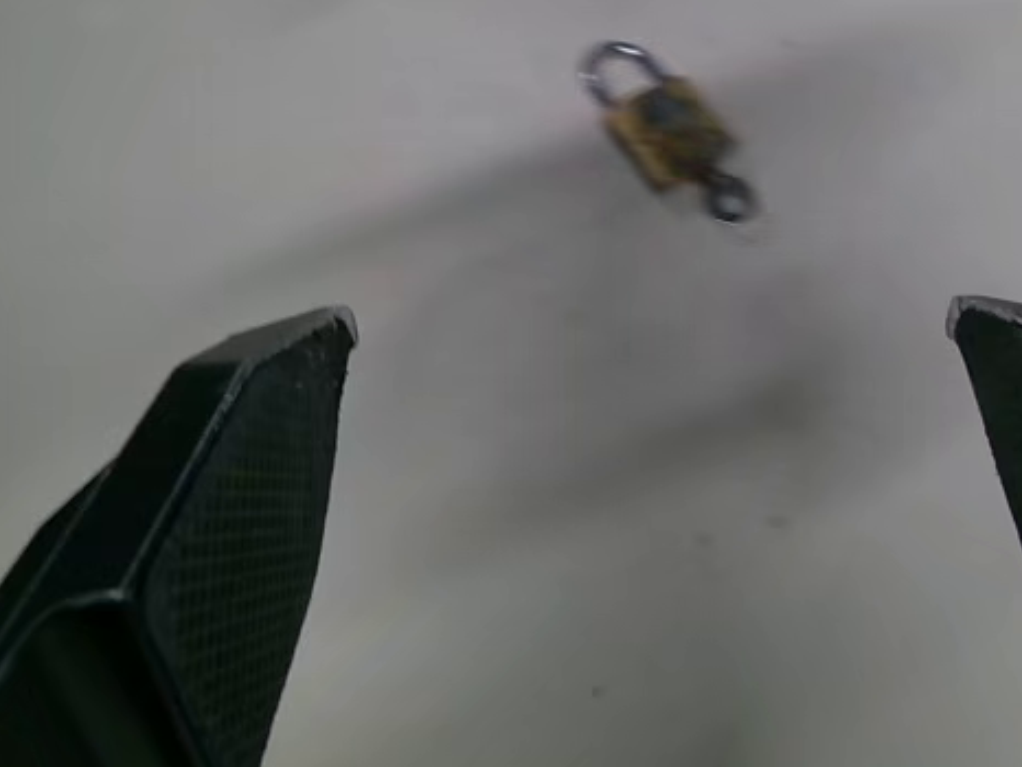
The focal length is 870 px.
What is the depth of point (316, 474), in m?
0.088
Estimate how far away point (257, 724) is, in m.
0.072
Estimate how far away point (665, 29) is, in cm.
22.2
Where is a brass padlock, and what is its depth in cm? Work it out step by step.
Location: (663, 128)
Edge pixels: (631, 165), (707, 105)
Span in the image = √((707 - 631)² + (165 - 105)²) = 97 px
Physical span ≈ 2.4 cm
Distance = focal length × physical span / span in the image = 870 × 2.4 / 97 = 21.5 cm
